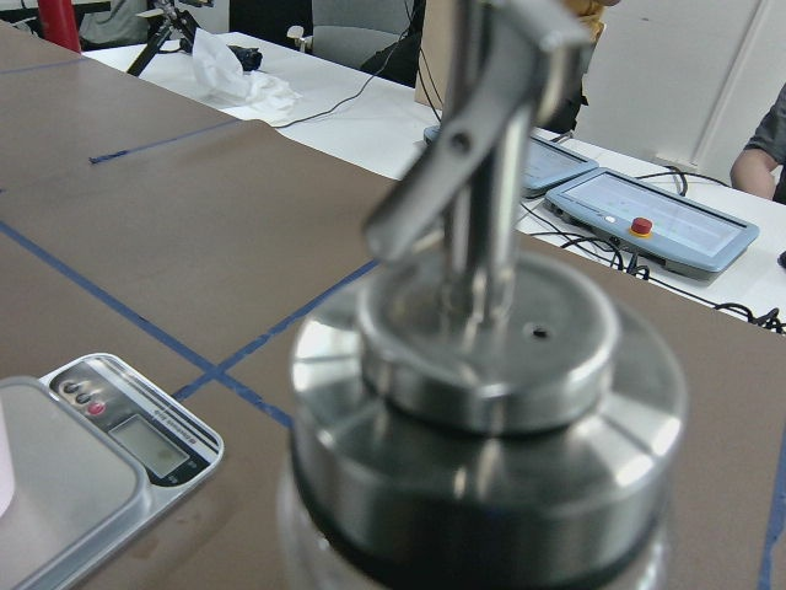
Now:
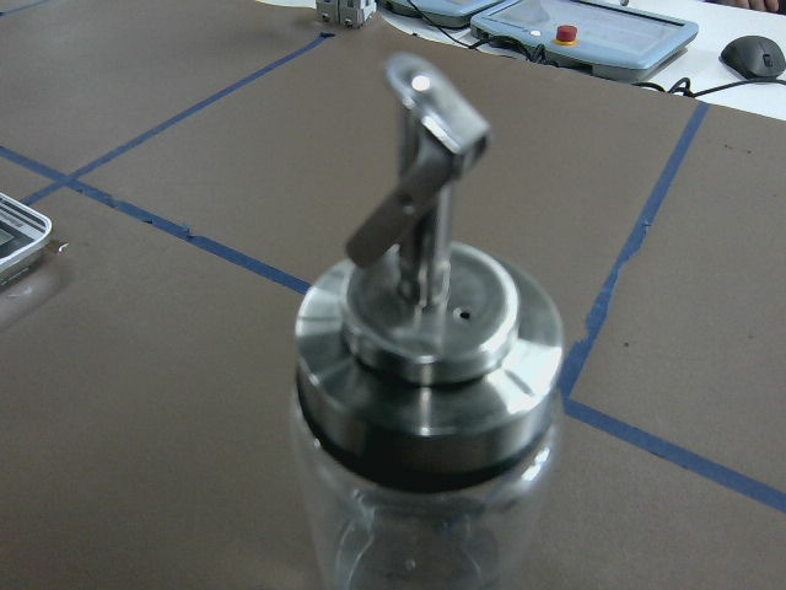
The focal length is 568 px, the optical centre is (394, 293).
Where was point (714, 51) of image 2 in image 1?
[772, 252]
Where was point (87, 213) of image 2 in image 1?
[242, 418]
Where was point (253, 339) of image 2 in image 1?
out of view
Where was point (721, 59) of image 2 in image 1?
[780, 262]
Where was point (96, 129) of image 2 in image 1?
[236, 310]
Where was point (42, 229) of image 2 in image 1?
[215, 448]
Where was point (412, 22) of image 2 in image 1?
hidden
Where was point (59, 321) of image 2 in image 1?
[234, 561]
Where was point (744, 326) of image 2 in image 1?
out of view
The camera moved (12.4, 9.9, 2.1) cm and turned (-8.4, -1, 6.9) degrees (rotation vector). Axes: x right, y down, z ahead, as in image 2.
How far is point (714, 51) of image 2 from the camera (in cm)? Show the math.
In image 1: (772, 252)
Lens distortion: small
With the camera's turn undone = (772, 252) rotated by (8.4, 1, -6.9) degrees = (784, 118)
Disparity in x = 784 - 714 = 70 px
Pixels from centre = 784 - 394 = 390 px
Depth = (focal length × move right - pixels from centre × move ahead) / disparity = (568 × 12.4 - 390 × 2.1) / 70 = (7043.2 - 819) / 70 = 6224.2 / 70 = 88.9 cm
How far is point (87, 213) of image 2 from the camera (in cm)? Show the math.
In image 1: (242, 418)
Lens distortion: small
With the camera's turn undone = (242, 418) rotated by (8.4, 1, -6.9) degrees = (267, 349)
Disparity in x = 267 - 87 = 180 px
Pixels from centre = 267 - 394 = -127 px
Depth = (focal length × move right - pixels from centre × move ahead) / disparity = (568 × 12.4 - (-127) × 2.1) / 180 = (7043.2 - (-266.7)) / 180 = 7309.9 / 180 = 40.6 cm
